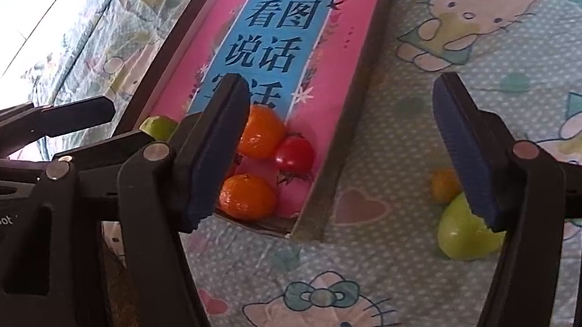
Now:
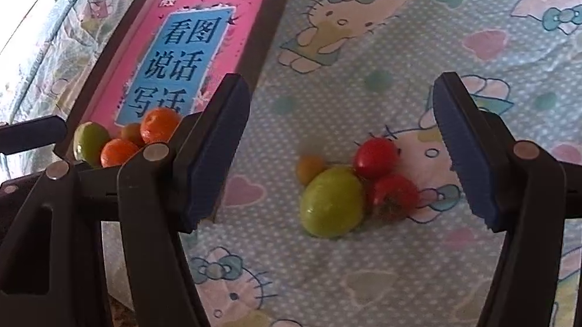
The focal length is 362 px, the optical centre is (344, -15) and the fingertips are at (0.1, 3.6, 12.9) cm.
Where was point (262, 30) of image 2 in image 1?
[377, 19]
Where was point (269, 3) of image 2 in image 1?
out of view
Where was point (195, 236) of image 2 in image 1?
[295, 256]
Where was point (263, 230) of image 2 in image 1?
[385, 252]
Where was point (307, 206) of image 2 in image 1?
[449, 226]
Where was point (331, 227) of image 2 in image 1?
[474, 250]
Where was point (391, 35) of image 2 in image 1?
[526, 34]
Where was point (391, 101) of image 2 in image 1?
[530, 108]
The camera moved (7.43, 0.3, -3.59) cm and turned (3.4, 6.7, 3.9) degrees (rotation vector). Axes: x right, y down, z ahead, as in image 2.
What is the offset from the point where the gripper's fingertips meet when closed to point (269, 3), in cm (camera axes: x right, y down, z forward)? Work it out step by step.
In image 1: out of view, so can't triangulate
Depth: about 35.4 cm
Right of the camera = (x - centre x) * depth / focal length = (269 - 344) * 35.4 / 362 = -7.3 cm
Down from the camera = (y - centre y) * depth / focal length = (3 - (-15)) * 35.4 / 362 = 1.8 cm
Offset = (right, down, depth) - fingertips = (-7.3, 1.8, 35.4) - (0.1, 3.6, 12.9) = (-7.4, -1.8, 22.5) cm
Is that point where the fingertips would close? no
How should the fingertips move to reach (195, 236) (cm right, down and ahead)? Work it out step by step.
In image 1: (295, 256)
Lens distortion: too large to triangulate
Depth: about 21.4 cm
Right of the camera: about -11.6 cm
Down from the camera: about 19.5 cm
Offset = (right, down, depth) - fingertips = (-11.6, 19.5, 21.4) - (0.1, 3.6, 12.9) = (-11.7, 15.9, 8.5) cm
Is that point where the fingertips would close? no
